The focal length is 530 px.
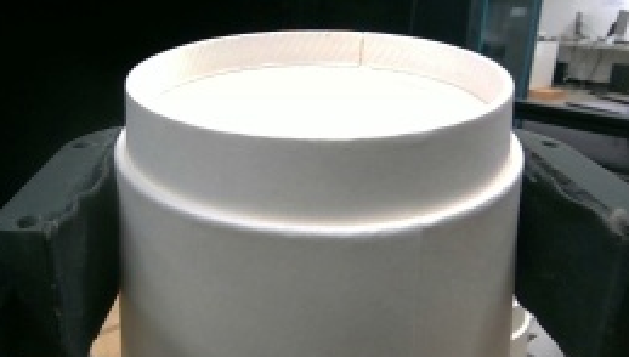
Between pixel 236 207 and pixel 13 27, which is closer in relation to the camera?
pixel 236 207

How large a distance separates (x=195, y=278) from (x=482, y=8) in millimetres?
1596

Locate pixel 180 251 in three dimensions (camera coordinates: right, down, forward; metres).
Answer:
(-0.017, 0.009, 0.068)

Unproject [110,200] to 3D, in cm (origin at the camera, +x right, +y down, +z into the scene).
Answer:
(-3.2, 0.3, 7.9)

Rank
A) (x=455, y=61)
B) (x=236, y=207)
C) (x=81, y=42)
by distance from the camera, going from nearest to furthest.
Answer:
1. (x=236, y=207)
2. (x=455, y=61)
3. (x=81, y=42)

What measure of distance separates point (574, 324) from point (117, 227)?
0.070 m

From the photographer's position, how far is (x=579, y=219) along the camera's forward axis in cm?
7.8

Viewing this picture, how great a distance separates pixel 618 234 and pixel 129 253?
0.066m

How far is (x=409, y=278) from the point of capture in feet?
0.220

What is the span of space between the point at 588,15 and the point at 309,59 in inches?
221.57

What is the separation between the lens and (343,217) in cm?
6.3

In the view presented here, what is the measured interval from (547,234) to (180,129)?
58 millimetres

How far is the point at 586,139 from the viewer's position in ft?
10.688

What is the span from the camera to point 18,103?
110.1 cm

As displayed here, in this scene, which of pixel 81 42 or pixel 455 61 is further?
pixel 81 42

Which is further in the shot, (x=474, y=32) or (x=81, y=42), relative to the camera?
(x=474, y=32)

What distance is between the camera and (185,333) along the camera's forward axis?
0.071 m

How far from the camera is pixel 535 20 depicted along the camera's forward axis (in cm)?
185.2

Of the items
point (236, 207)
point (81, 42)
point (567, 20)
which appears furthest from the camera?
point (567, 20)

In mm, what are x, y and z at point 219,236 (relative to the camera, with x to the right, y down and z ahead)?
(-12, 7, 65)

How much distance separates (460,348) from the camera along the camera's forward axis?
7.5 cm

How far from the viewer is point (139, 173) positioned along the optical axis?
72 millimetres

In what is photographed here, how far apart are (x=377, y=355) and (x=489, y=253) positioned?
0.067 feet
